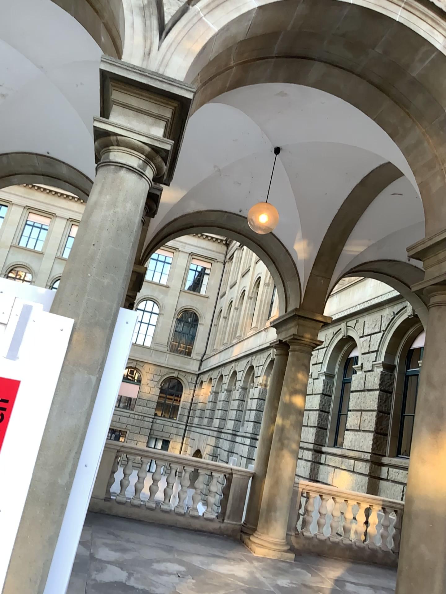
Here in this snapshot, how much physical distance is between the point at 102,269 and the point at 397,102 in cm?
324

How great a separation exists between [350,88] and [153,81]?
2.35m

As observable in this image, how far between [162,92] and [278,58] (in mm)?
1743

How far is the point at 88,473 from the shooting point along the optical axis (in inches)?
124

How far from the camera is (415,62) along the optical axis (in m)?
4.11

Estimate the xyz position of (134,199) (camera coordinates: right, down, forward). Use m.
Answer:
(-0.55, -0.57, 3.10)

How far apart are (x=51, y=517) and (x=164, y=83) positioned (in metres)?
2.66

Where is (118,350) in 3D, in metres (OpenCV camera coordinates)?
(-0.67, 0.39, 3.21)

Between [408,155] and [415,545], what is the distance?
3.46m

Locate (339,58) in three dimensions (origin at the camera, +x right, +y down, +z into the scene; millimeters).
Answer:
(1051, -2094, 4445)

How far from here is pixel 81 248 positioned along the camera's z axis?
2982mm

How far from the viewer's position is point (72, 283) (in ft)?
9.57

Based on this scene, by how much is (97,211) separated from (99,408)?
120 centimetres

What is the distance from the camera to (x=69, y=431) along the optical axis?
2.79m

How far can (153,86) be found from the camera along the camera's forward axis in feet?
10.3

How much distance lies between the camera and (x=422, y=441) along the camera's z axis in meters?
3.89

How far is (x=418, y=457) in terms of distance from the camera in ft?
12.8

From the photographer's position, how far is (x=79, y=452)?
2953 millimetres
